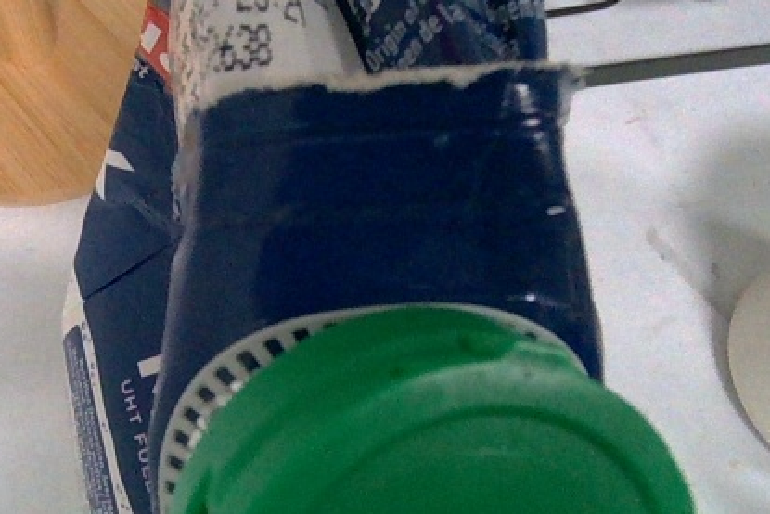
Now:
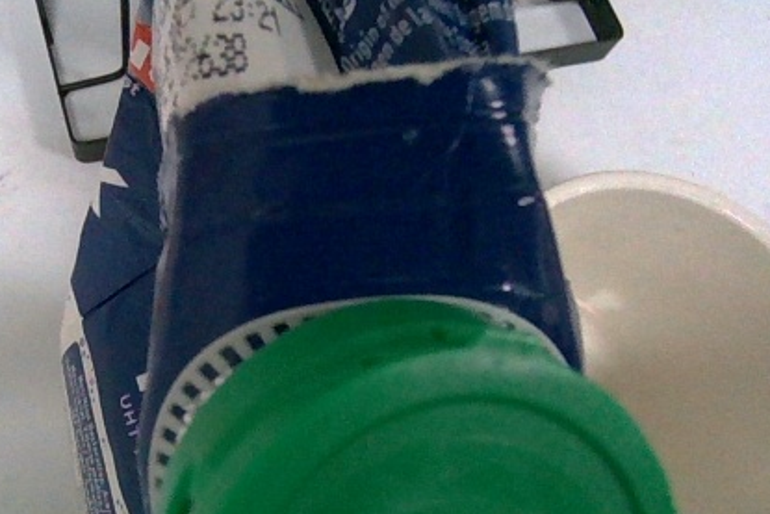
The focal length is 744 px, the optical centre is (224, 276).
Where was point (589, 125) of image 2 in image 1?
out of view
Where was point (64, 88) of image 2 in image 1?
hidden
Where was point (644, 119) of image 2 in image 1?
out of view
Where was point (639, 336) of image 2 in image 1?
out of view
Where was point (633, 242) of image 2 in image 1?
out of view
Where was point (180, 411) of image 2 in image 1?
on the gripper
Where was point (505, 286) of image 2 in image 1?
on the gripper
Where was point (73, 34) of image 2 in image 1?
out of view
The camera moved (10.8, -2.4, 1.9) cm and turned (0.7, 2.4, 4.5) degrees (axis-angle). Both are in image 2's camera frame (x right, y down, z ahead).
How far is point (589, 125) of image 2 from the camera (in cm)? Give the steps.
In image 1: out of view, so can't triangulate
Depth ≈ 29.7 cm
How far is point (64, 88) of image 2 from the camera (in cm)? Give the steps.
In image 1: hidden, so can't triangulate
Depth ≈ 27.3 cm
